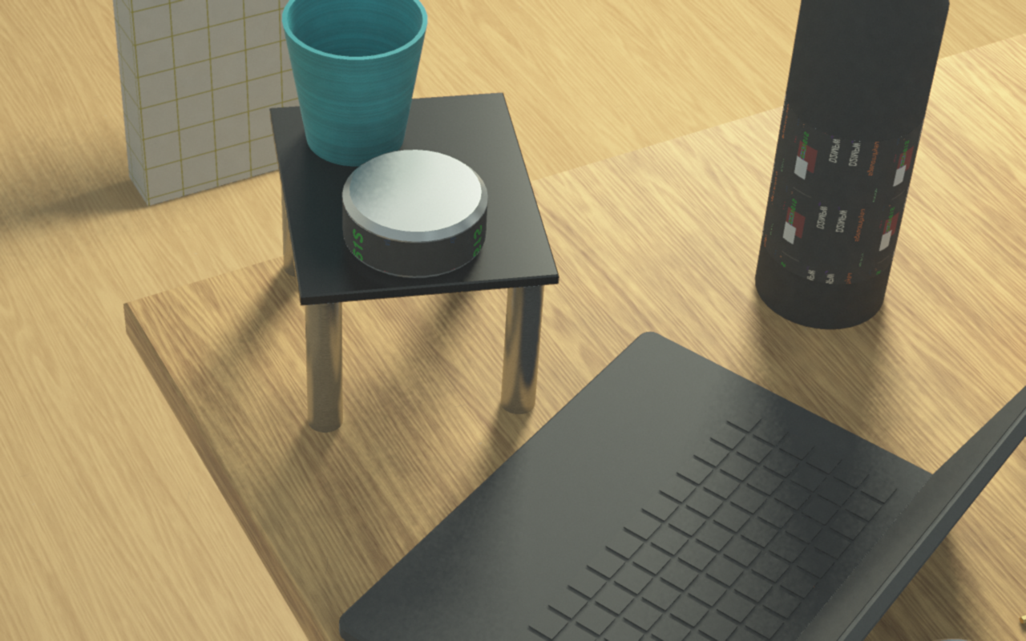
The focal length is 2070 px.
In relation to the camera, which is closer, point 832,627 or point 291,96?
point 832,627

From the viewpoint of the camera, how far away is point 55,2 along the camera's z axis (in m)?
2.995

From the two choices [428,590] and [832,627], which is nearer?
[832,627]

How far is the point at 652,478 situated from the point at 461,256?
17.9cm

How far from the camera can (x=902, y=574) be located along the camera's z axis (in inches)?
37.67

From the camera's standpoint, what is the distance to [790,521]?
1.223 m

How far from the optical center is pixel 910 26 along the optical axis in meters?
1.217

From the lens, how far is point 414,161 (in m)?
1.231

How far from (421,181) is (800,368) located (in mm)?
292

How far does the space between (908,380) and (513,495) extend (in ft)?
0.934

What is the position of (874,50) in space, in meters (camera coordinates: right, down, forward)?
(0.213, -0.159, 1.223)

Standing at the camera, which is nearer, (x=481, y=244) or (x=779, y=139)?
(x=481, y=244)

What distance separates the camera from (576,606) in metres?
1.165

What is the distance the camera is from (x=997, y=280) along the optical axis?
1.416 meters

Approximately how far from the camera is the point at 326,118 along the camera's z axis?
125.5 cm

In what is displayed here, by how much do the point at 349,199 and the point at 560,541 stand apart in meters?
0.233

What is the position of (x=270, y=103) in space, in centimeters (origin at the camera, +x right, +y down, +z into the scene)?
(-31.0, -27.7, 264.9)

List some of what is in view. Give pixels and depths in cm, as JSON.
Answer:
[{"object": "laptop", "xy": [681, 520], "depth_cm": 121.8}]
